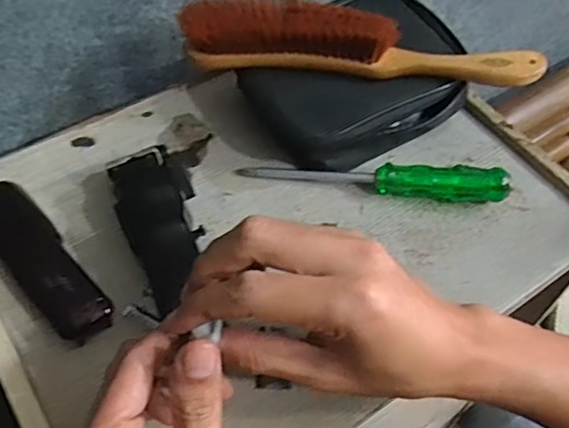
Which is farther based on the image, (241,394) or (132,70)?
(132,70)

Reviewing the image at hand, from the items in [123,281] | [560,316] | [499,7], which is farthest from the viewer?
[560,316]

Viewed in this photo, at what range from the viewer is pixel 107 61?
0.483m

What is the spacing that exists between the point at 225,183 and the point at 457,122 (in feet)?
0.644

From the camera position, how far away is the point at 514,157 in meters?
0.447

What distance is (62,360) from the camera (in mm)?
361

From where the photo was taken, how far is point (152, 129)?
46.3 cm

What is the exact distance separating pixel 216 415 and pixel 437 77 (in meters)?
0.295

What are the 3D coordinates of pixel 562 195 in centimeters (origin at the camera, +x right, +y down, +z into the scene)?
(20.7, -1.4, 42.5)

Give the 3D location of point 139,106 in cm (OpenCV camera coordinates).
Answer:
(-11.6, -8.6, 48.0)

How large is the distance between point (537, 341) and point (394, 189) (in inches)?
5.66

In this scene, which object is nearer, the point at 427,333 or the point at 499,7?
the point at 427,333

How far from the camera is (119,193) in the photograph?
40.1 centimetres

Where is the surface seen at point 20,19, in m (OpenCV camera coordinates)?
(-0.182, -0.134, 0.420)

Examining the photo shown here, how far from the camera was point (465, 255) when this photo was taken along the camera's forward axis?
39.8 cm

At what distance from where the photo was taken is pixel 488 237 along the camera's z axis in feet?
1.331

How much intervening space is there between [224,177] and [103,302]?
128 millimetres

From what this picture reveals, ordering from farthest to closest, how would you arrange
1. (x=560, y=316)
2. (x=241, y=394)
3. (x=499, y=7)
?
(x=560, y=316) → (x=499, y=7) → (x=241, y=394)

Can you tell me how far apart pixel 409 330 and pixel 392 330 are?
0.43 inches

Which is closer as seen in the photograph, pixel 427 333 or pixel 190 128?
pixel 427 333

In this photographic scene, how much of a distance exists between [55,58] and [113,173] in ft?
0.385

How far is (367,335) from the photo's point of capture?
25.6cm

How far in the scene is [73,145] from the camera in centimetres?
45.6
